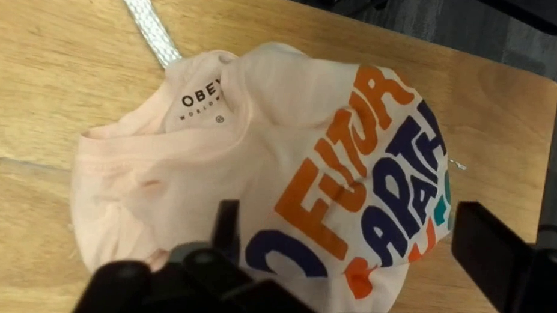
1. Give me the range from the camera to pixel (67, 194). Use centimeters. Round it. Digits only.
27
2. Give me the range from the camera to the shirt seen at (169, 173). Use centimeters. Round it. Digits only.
25
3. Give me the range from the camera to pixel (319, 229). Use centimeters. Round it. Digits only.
22
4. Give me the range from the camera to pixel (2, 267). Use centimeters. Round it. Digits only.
26
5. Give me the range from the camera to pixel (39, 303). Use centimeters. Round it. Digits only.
26
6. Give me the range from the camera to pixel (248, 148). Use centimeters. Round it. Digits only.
24
